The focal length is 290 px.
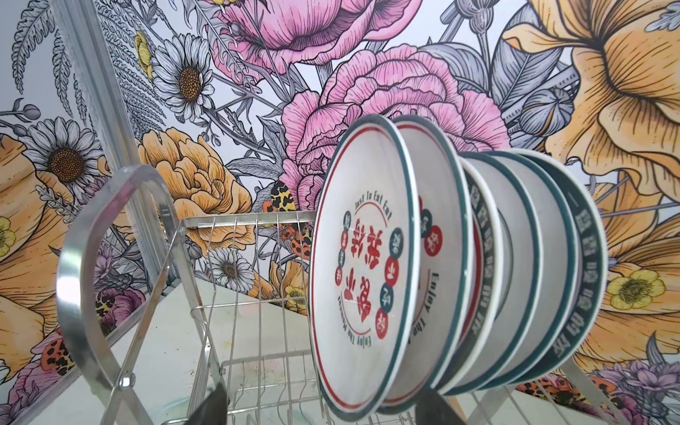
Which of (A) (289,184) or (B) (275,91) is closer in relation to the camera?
(B) (275,91)

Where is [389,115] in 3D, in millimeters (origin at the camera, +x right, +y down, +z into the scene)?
(65, -121, 411)

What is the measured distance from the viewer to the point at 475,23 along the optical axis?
350 mm

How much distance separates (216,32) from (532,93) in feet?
1.384

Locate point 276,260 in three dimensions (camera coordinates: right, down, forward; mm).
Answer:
(-135, 97, 587)

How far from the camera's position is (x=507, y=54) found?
35.3 centimetres

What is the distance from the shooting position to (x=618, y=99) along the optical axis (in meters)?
0.343

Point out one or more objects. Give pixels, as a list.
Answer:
- plates [519, 272]

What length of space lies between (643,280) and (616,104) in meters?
0.231

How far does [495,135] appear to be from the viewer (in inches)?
15.26

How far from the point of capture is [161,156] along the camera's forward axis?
554 millimetres

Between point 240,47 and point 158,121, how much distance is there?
220 mm

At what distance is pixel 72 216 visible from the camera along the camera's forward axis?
1.597ft

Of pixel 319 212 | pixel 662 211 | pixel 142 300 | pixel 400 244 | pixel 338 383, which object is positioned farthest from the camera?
pixel 142 300

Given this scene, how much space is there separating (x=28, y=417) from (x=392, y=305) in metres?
0.706

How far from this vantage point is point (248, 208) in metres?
0.549

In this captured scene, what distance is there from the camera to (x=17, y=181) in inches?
16.05

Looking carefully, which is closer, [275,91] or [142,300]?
[275,91]
